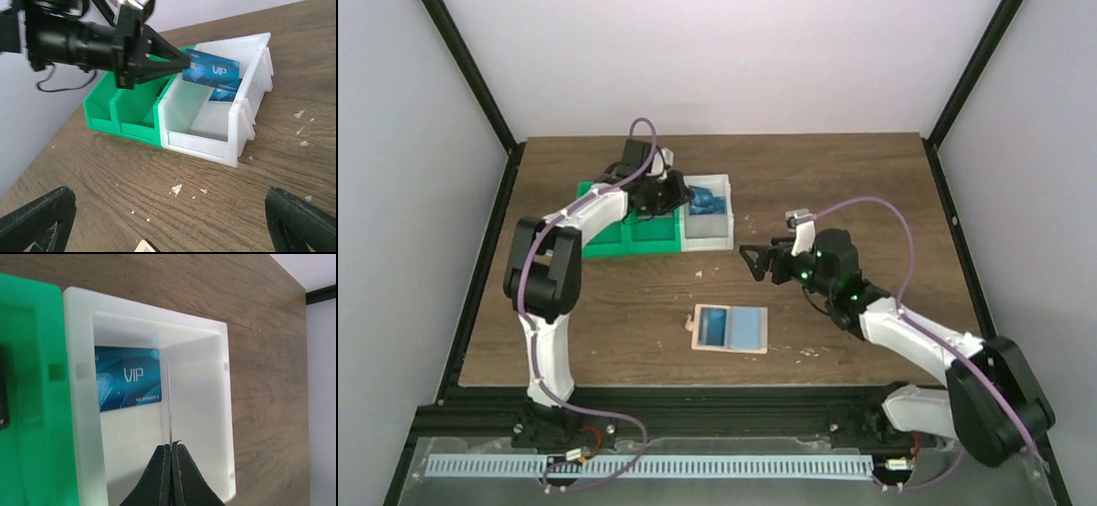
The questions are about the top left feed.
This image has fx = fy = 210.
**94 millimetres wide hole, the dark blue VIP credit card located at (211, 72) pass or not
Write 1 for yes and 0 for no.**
1

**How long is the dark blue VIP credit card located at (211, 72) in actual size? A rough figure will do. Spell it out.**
Seventy-four millimetres.

